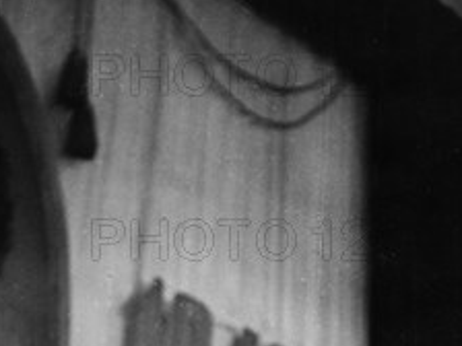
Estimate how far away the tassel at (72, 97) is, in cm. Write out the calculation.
Edges: (73, 47), (90, 161)
Real span: about 29.6 cm
Apparent span = sqrt((90 - 73)^2 + (161 - 47)^2) = 115 px
Focal length: about 1870 px
Distance = focal length * real span / apparent span = 1870 * 29.6 / 115 = 481.3 cm
